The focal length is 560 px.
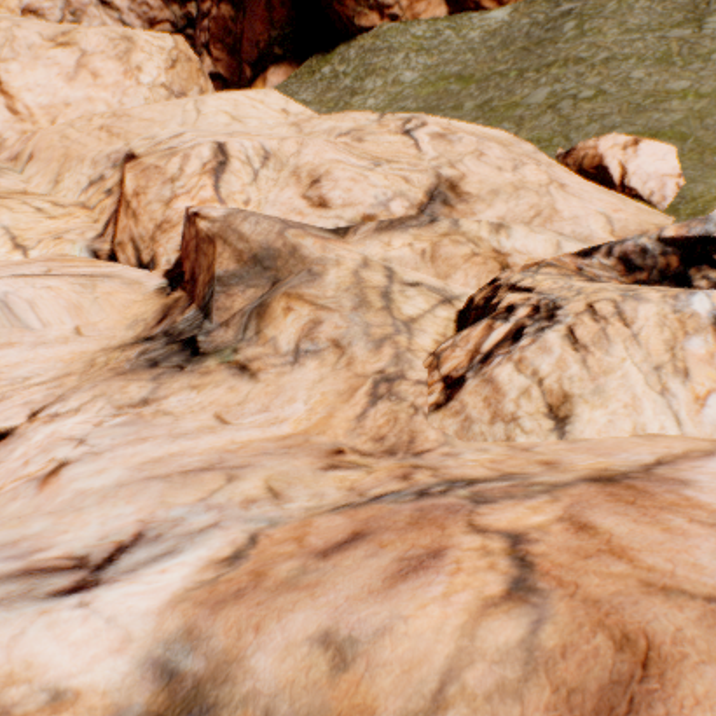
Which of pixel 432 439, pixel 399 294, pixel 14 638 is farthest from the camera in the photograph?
pixel 399 294

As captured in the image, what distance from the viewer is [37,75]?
26.8 meters

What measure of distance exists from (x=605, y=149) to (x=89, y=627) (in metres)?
16.9

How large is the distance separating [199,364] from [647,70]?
65.4 ft

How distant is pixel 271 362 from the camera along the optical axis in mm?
8267

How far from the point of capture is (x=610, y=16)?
2426cm

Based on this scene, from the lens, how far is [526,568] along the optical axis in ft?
8.23

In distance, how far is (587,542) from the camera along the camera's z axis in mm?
2676

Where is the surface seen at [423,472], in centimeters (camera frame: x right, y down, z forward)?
(53, 89, 462)

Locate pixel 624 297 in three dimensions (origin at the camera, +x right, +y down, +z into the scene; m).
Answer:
(2.79, -0.66, 5.83)

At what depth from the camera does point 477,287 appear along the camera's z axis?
1089cm

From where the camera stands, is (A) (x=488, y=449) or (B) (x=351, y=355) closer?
(A) (x=488, y=449)

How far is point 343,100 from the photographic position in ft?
96.7

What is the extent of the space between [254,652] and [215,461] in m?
3.33

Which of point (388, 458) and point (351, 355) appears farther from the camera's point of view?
point (351, 355)

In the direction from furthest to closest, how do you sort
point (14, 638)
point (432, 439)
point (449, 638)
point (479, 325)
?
point (479, 325) > point (432, 439) > point (14, 638) > point (449, 638)

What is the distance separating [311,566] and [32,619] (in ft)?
4.81

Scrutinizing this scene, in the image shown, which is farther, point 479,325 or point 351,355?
point 351,355

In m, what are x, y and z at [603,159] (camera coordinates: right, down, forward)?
(6.94, -5.64, 15.32)

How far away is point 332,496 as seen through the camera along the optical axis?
459 centimetres

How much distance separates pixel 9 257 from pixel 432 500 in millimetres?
15604

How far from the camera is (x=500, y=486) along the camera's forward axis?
3.86 meters

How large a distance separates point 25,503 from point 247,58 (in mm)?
42989
